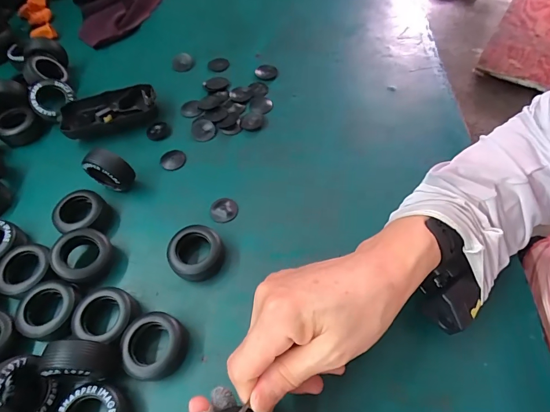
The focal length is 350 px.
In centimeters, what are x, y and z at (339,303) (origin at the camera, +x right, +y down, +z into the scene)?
(3.8, 5.7, 20.7)

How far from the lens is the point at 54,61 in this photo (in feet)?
1.485

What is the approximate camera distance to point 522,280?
29.7cm

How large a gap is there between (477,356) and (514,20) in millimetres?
1459

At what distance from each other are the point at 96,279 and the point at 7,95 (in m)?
0.268

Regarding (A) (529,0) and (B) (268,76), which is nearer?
(B) (268,76)

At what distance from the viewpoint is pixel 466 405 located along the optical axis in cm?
25.9

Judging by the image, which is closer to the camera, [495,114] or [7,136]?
[7,136]

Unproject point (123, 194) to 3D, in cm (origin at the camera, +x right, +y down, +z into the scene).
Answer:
(-16.3, -1.3, 37.7)

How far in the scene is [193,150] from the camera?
1.319 ft

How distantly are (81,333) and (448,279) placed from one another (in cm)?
28.9

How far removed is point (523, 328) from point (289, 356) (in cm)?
19.9

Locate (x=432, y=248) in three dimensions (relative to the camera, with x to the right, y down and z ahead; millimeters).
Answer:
(106, 29, 238)

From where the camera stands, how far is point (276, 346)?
8.12 inches

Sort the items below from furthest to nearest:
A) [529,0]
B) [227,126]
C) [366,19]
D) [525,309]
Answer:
[529,0], [366,19], [227,126], [525,309]

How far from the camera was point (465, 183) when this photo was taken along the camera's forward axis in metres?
0.265

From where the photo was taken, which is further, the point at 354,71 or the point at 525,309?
the point at 354,71

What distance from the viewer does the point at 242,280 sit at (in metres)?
0.317

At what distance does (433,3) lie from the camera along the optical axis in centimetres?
139.2

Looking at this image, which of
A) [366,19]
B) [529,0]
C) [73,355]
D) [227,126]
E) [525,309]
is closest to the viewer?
[73,355]

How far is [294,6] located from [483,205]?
0.413 metres

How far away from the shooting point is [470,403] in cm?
25.9

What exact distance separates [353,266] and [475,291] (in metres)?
0.110
